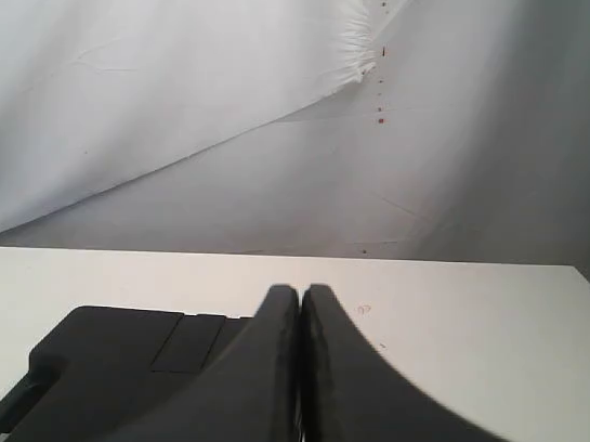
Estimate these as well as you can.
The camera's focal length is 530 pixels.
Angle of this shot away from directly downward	69 degrees
